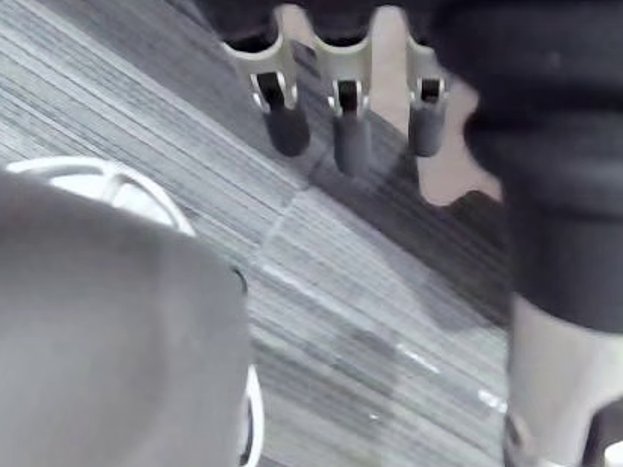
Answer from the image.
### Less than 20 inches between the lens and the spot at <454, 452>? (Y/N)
N

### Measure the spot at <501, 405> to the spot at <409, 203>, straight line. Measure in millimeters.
About 344 millimeters

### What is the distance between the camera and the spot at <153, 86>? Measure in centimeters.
About 55.2 centimeters

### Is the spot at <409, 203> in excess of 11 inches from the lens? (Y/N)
Y

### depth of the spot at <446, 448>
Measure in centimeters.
About 64.6 centimeters

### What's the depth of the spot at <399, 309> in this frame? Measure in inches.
About 24.5 inches

